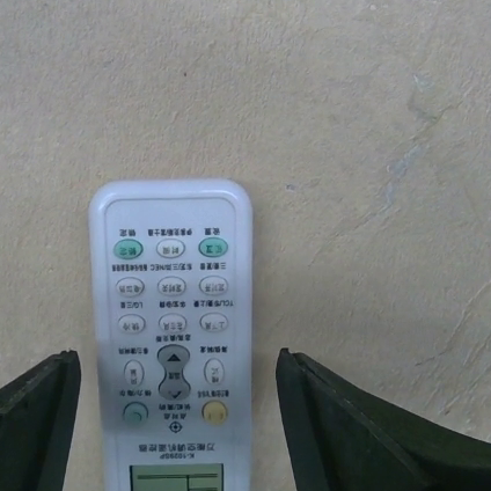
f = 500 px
Input: Which half of a non-mirrored copy of this photo contains the white remote control, left or right?
Output: Left.
Input: In the picture, is moving to the white remote control from the centre a move away from or towards the left edge?
Output: Towards.
